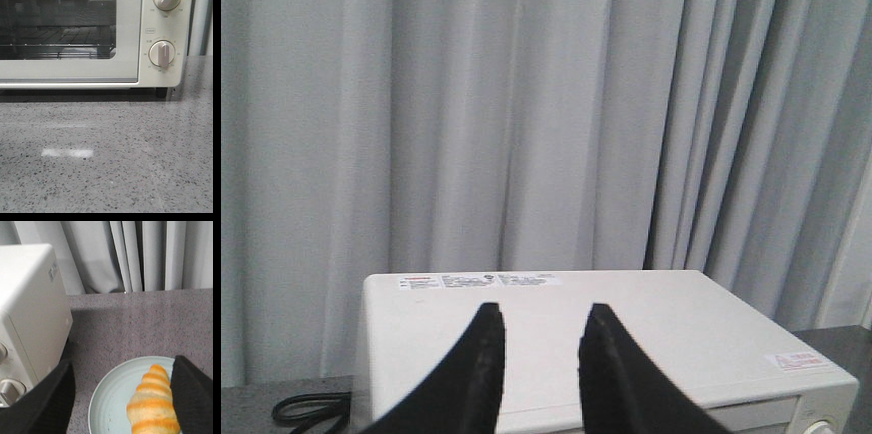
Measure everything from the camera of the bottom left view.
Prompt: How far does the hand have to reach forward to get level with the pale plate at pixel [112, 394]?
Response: Looks like 0.232 meters.

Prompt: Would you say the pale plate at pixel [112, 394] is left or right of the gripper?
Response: Easy: left.

